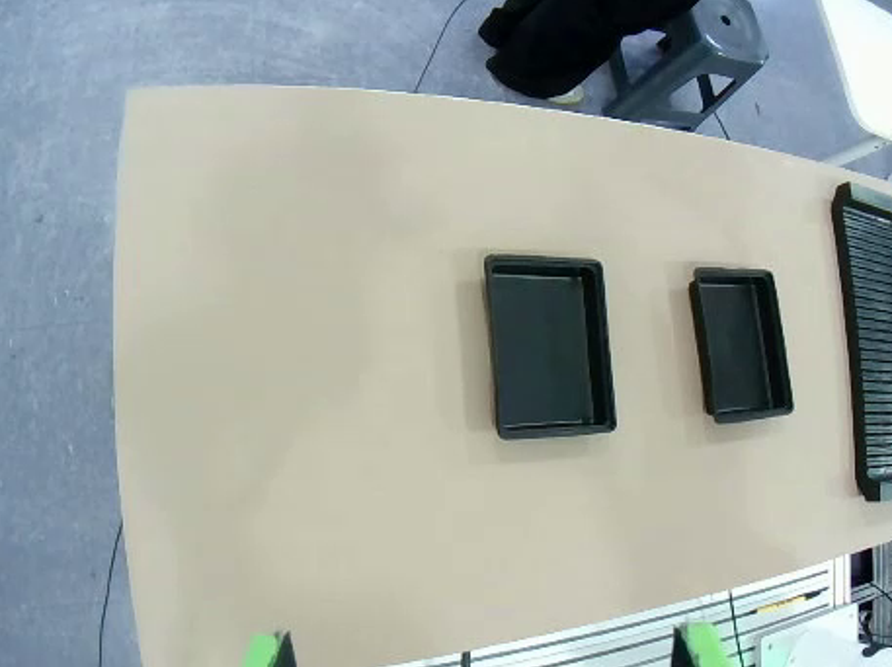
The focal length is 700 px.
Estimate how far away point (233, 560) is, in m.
0.613
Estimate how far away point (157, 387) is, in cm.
59.5
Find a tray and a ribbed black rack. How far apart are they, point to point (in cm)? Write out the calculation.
Tray: pixel (547, 301), depth ≈ 75.5 cm
Ribbed black rack: pixel (871, 221), depth ≈ 96.4 cm
Difference in the image plane ≈ 57.4 cm
Depth difference = 96.4 - 75.5 = 20.9 cm
Total distance = sqrt(difference in the image plane^2 + depth difference^2) = sqrt(57.4^2 + 20.9^2) = 61.1 cm
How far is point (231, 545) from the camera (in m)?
0.613
